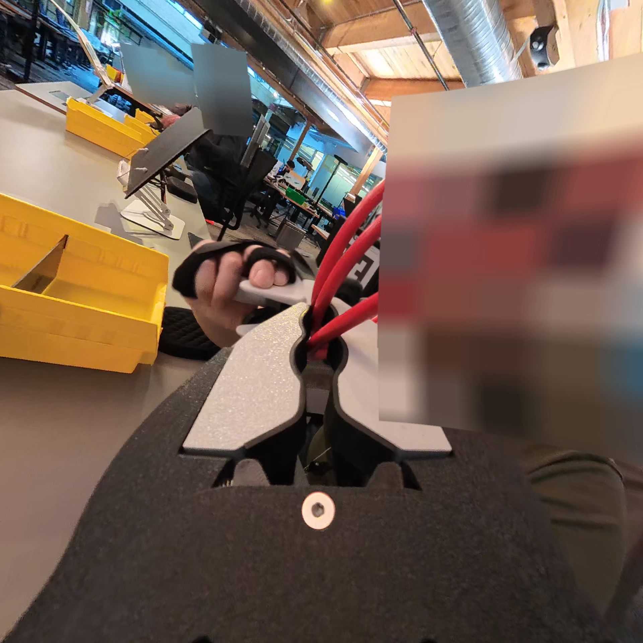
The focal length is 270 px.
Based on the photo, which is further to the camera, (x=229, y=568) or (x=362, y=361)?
(x=362, y=361)

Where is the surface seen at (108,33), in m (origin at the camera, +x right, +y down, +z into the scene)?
(-3.650, -4.926, 4.612)

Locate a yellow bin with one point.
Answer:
[80,299]

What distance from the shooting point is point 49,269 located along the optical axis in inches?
15.33

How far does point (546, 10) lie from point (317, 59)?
164.41 inches

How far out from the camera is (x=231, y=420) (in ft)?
0.229

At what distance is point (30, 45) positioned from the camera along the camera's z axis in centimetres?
378.6

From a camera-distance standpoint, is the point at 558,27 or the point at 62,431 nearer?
the point at 62,431

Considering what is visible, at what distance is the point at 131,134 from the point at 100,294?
1417 millimetres

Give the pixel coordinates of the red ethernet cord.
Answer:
(342, 257)

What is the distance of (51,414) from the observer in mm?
288

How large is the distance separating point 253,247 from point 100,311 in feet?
0.684

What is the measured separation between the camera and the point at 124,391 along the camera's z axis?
0.350 meters

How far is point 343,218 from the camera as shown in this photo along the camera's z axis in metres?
2.275

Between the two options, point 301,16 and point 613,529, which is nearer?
point 613,529

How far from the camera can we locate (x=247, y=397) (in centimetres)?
7.6

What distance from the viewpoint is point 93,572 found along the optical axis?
44 mm

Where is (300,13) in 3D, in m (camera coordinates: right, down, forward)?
(-0.352, -5.254, 4.608)

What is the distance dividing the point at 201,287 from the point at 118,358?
0.218 metres
